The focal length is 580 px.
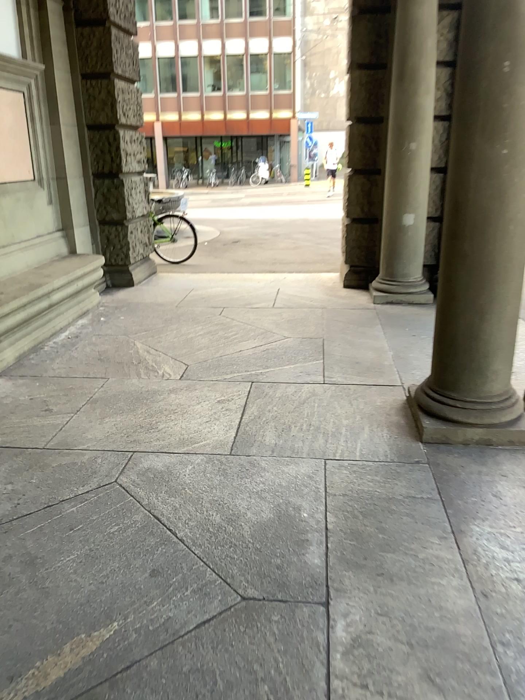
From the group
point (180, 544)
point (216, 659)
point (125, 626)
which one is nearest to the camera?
point (216, 659)

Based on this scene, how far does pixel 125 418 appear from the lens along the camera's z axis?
340cm

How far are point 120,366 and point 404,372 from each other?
79.8 inches

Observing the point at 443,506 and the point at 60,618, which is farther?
the point at 443,506

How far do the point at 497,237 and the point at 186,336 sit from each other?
9.09 ft

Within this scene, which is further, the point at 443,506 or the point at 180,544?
the point at 443,506

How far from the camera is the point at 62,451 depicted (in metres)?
3.03

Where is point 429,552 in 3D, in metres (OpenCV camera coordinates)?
(0.64, 0.81, 2.23)

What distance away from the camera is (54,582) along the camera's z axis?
82.9 inches

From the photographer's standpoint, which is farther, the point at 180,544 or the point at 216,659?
the point at 180,544

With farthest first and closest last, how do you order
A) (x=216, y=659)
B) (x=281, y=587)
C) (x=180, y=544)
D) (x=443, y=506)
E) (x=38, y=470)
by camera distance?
(x=38, y=470) > (x=443, y=506) > (x=180, y=544) > (x=281, y=587) > (x=216, y=659)

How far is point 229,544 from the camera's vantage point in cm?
230

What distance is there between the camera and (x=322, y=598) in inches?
79.2

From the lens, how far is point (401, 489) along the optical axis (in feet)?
8.70

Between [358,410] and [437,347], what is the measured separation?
2.02 ft

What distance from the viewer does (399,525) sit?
2.40 meters

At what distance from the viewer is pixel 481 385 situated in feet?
9.91

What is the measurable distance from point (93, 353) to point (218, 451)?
191cm

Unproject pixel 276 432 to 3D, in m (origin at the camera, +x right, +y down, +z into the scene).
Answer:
(0.08, 0.50, 3.22)

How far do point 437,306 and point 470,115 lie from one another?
3.14ft

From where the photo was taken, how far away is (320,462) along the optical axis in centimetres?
290

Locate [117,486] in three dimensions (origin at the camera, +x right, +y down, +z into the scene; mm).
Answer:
(-667, 669, 2699)

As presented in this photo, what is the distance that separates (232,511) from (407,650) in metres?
0.94
